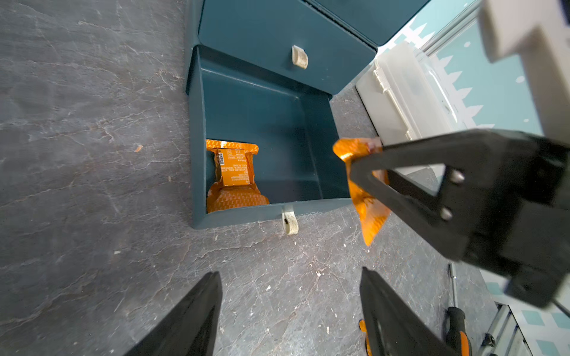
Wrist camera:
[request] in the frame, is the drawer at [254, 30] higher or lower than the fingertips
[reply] Higher
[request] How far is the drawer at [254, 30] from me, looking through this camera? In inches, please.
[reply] 7.1 in
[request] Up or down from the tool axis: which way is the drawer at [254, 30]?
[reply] Up
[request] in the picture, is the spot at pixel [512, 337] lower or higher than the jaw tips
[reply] Lower
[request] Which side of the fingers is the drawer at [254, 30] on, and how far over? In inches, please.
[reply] Left 1.2 in
